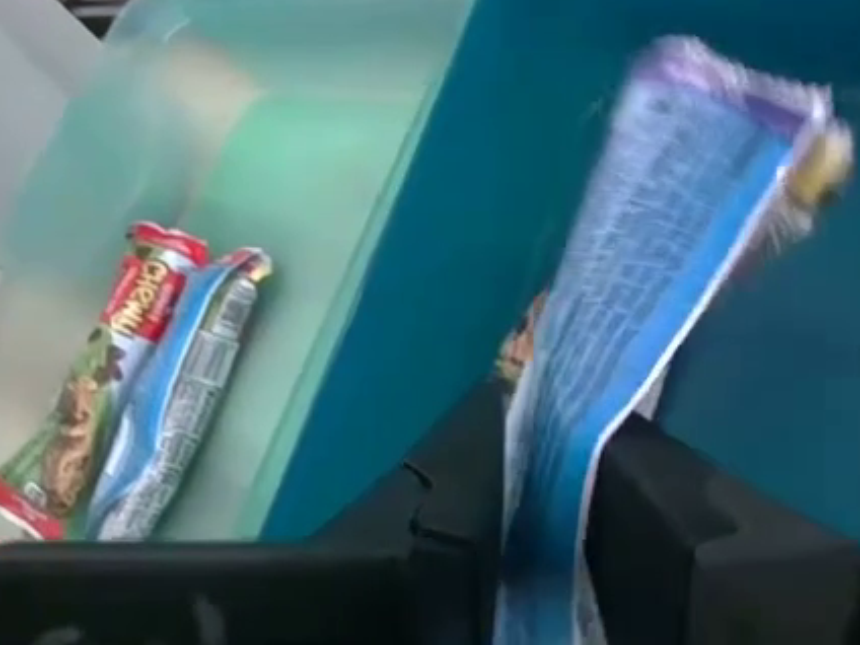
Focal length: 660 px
Prompt: To reach the blue-white granola bar located at (662,268) from the image centre, should the gripper move towards or away from the image's right edge?
Response: Towards.

Prompt: Would swinging the camera left bring the blue-white granola bar located at (662,268) closer to the middle of the image?
Response: No.

